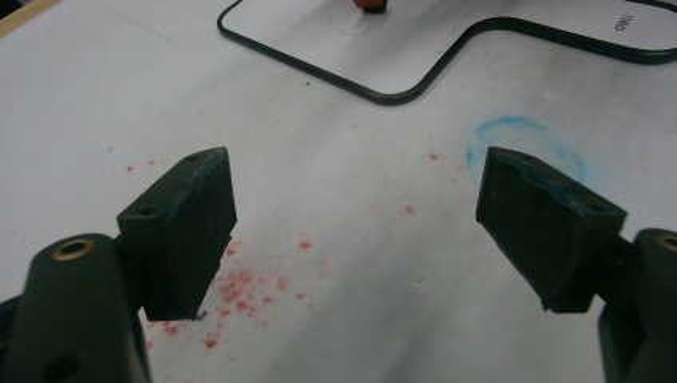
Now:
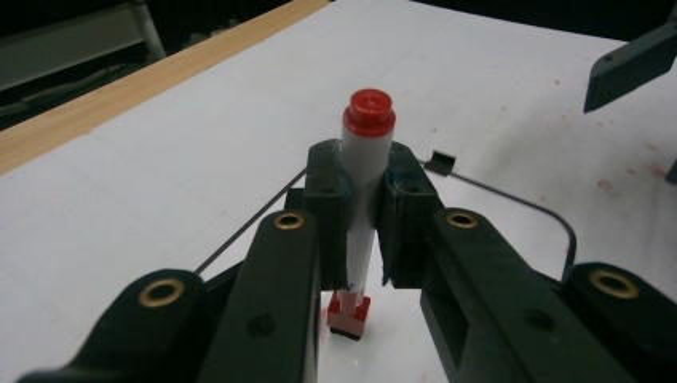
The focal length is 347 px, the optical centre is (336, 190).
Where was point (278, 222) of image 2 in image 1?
on the gripper
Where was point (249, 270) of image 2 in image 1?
on the gripper
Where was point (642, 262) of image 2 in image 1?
out of view
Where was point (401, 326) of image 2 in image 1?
out of view
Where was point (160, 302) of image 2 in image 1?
on the gripper
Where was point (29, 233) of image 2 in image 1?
out of view
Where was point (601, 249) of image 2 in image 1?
out of view
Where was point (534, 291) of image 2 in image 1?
on the gripper
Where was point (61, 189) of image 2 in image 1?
out of view
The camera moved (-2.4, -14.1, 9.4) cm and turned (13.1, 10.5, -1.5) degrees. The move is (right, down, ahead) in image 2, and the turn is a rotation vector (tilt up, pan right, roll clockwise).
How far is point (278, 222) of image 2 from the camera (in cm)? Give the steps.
Match in image 1: it moves with the camera, so can't triangulate
Depth by eye ≈ 7.7 cm
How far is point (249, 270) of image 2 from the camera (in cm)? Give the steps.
Match in image 1: it moves with the camera, so can't triangulate
Depth by eye ≈ 6.2 cm
